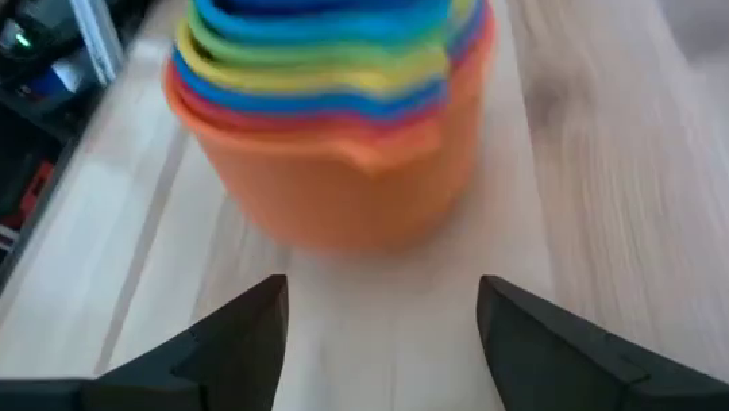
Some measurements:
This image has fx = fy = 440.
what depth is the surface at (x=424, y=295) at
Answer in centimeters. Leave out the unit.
13.0
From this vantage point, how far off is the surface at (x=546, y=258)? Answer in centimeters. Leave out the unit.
11.8
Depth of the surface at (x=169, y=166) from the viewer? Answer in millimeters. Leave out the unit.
248
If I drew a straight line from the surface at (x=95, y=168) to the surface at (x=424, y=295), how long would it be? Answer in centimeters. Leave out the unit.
27.0
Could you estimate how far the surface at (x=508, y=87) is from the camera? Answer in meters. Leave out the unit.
0.157
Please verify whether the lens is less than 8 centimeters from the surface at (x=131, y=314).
no
